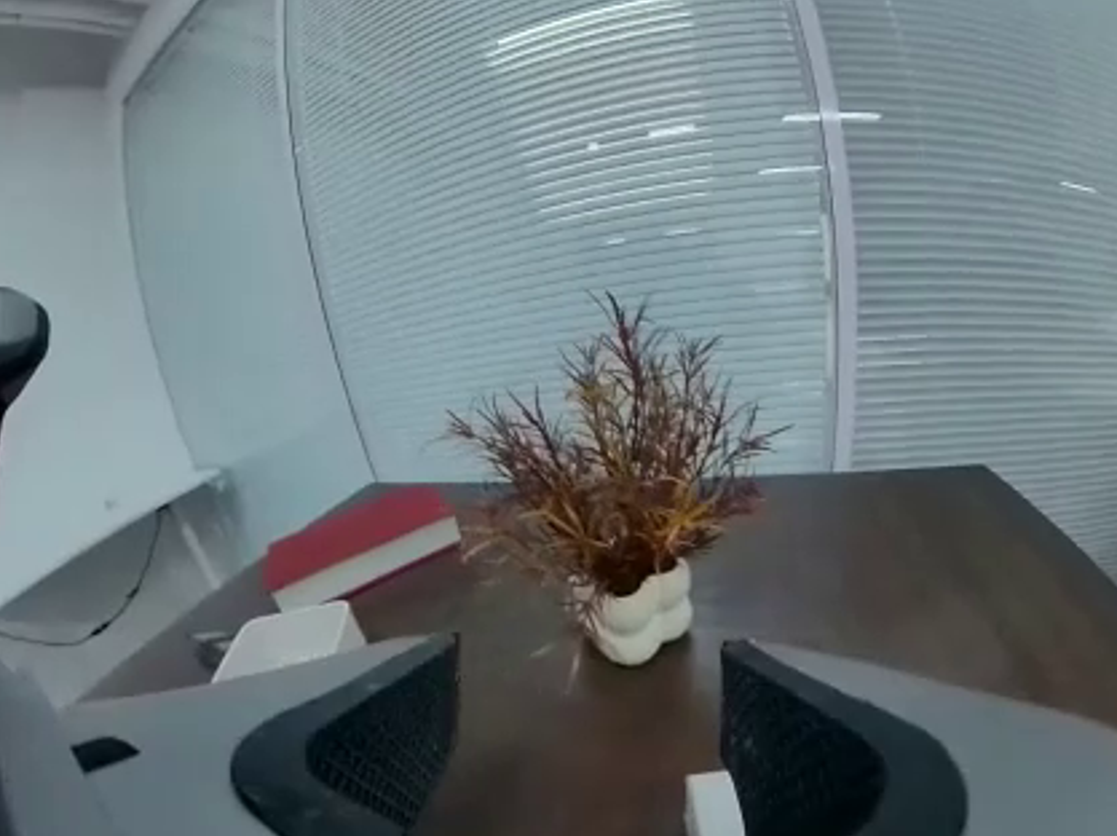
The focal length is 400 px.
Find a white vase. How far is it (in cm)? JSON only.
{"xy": [628, 606], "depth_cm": 29.4}
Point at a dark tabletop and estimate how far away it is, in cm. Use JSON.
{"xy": [936, 555], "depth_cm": 35.4}
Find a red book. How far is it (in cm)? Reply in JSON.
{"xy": [365, 545], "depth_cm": 48.1}
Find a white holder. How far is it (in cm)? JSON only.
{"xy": [285, 636], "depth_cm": 33.5}
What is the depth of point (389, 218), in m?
0.717
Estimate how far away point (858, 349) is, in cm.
60.1
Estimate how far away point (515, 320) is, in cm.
73.6
